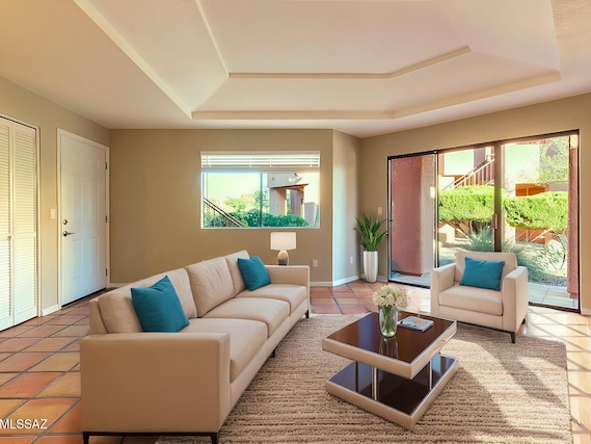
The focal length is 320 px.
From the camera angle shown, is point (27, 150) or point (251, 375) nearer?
point (251, 375)

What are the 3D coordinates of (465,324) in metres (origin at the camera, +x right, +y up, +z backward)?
(1.85, -1.12, -3.48)

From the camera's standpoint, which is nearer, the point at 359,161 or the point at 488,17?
the point at 488,17

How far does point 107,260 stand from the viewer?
16.9 ft

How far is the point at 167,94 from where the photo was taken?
381 centimetres

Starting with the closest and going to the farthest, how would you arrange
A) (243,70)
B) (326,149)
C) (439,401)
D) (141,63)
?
1. (439,401)
2. (141,63)
3. (243,70)
4. (326,149)

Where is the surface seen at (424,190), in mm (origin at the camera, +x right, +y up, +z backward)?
(2195, 531, -5459)

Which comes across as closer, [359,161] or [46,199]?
[46,199]

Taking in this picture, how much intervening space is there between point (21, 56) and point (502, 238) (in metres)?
6.00

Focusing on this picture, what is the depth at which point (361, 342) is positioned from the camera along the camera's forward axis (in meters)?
2.13

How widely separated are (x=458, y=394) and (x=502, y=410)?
25 centimetres

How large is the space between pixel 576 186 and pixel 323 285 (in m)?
3.65

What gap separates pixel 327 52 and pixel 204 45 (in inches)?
49.3

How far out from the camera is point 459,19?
8.92 feet

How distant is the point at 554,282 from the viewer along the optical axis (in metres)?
4.32

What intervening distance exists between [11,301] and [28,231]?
2.57 feet

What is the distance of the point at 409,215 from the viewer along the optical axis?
567 cm

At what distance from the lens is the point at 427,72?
3677 mm

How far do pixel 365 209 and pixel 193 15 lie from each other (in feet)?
14.0

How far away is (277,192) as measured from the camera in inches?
215

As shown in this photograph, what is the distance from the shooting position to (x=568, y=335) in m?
3.25

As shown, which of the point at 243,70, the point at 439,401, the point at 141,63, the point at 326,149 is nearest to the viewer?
the point at 439,401

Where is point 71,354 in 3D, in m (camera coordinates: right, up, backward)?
(-2.01, -1.18, -2.80)
